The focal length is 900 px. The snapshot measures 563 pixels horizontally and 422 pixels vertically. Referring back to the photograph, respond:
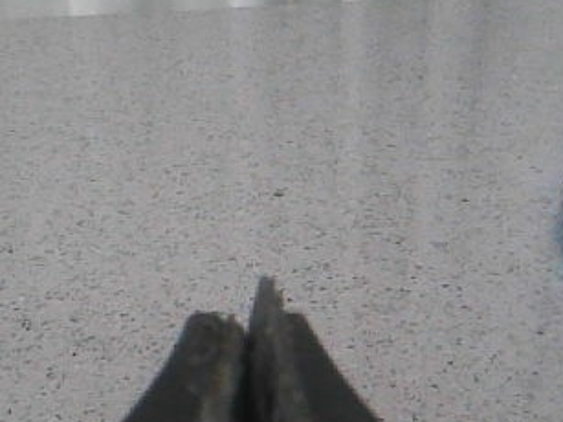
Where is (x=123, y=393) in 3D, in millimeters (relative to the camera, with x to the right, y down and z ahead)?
(-60, 69, 343)

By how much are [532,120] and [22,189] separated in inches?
12.28

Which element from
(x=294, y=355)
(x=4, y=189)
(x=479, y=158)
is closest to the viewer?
(x=294, y=355)

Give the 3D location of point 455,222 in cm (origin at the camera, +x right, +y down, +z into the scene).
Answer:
(8.7, 0.6, 45.6)

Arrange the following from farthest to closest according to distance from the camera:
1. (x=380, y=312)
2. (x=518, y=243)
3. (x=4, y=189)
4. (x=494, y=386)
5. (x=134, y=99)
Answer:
(x=134, y=99), (x=4, y=189), (x=518, y=243), (x=380, y=312), (x=494, y=386)

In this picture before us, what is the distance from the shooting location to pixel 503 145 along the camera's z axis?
53.5 cm

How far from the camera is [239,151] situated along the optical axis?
1.733ft

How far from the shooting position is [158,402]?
0.309 feet

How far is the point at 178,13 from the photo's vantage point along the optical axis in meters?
0.768

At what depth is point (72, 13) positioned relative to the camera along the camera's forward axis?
2.458ft

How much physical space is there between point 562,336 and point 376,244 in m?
0.098

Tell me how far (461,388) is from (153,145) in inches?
10.10

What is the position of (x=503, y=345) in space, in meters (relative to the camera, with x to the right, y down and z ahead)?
(0.090, 0.054, 0.372)

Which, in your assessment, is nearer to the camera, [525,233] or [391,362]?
[391,362]

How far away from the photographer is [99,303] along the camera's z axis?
394 mm

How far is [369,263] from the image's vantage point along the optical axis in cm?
42.4

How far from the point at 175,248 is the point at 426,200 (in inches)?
5.37

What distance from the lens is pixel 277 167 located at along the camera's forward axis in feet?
1.671

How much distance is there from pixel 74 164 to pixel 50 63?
6.88 inches

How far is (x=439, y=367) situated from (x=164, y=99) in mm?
305

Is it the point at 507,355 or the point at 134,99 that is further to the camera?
the point at 134,99

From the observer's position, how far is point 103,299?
1.300ft

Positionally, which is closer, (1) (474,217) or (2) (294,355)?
(2) (294,355)
